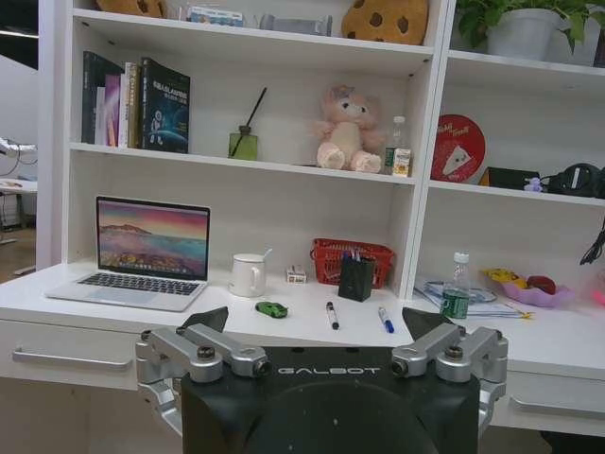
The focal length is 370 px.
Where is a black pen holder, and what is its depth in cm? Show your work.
Location: (356, 277)
Endpoints: (340, 275), (372, 279)
Span in the image = √((372 − 340)² + (279 − 275)²) = 32 px
Real span ≈ 9.1 cm
Distance from the camera = focal length × real span / span in the image = 370 × 9.1 / 32 = 105.2 cm
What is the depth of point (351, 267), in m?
1.00
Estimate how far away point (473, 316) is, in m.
0.96
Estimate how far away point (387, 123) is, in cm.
121.8
